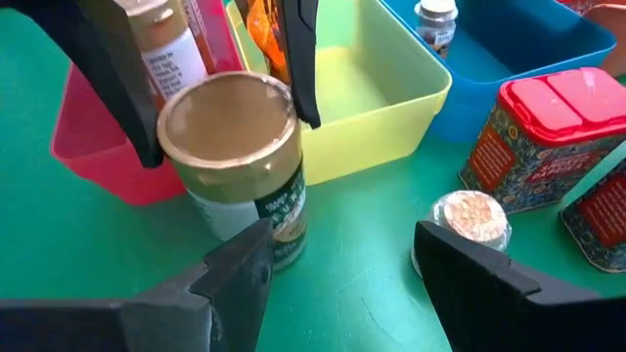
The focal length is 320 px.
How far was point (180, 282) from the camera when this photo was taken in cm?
6.3

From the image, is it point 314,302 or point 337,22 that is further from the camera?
point 337,22

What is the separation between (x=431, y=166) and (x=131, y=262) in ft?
0.735

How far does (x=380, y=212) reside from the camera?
0.224 meters

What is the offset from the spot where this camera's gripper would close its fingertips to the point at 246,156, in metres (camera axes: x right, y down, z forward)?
(-0.036, -0.026, 0.005)

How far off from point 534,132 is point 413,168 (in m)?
0.095

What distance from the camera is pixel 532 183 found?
188 millimetres

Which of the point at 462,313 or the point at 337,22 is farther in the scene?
the point at 337,22

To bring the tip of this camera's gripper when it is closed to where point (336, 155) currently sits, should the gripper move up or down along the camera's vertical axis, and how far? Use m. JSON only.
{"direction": "up", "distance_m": 0.033}

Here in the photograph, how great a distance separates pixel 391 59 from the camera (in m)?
0.267

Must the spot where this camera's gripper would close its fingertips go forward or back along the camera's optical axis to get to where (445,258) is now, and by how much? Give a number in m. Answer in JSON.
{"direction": "back", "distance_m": 0.024}

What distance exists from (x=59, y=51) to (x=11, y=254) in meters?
0.255

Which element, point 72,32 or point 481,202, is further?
point 481,202

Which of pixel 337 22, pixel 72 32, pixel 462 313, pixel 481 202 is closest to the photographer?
pixel 462 313

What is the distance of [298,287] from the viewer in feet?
0.647

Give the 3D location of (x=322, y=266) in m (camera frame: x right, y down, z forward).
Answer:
(0.003, 0.057, 0.204)

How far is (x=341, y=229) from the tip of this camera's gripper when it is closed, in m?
0.110

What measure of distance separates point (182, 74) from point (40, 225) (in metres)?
0.151

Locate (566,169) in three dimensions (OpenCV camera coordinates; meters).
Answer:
(0.146, -0.005, 0.184)

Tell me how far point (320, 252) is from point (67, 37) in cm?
16.6

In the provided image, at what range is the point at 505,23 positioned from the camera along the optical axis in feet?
0.967

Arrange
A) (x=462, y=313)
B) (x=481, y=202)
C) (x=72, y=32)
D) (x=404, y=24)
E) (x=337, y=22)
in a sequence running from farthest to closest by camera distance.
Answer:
(x=337, y=22)
(x=404, y=24)
(x=481, y=202)
(x=72, y=32)
(x=462, y=313)

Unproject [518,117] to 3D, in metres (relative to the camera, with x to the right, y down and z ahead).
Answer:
(0.105, -0.031, 0.164)

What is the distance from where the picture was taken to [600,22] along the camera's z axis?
0.229 m

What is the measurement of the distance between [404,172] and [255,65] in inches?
6.67

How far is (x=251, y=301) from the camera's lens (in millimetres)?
80

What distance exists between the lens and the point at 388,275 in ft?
0.652
